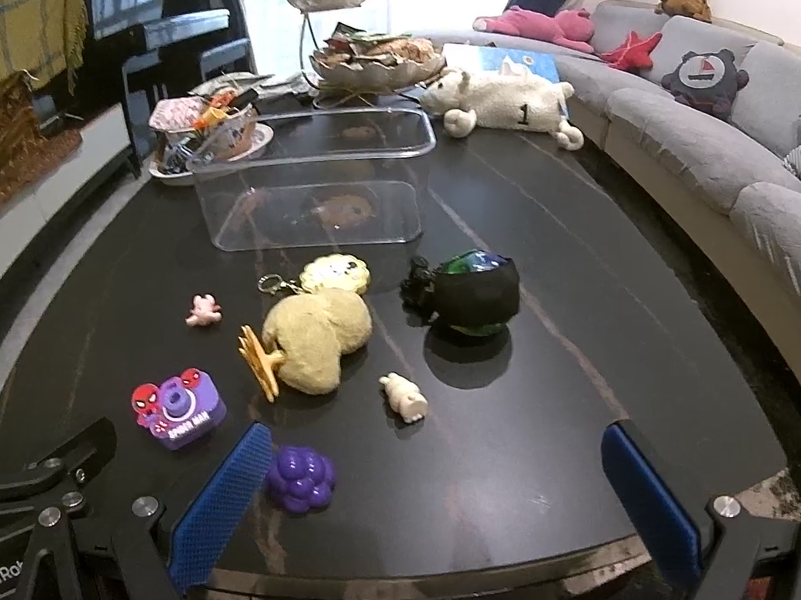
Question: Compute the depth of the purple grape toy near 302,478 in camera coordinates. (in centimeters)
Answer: 18.3

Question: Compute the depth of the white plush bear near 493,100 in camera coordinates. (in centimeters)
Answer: 62.7

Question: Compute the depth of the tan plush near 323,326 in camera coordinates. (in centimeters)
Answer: 23.9

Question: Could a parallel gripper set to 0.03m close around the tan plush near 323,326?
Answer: nope

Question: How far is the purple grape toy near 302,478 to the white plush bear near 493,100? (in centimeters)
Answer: 64.8

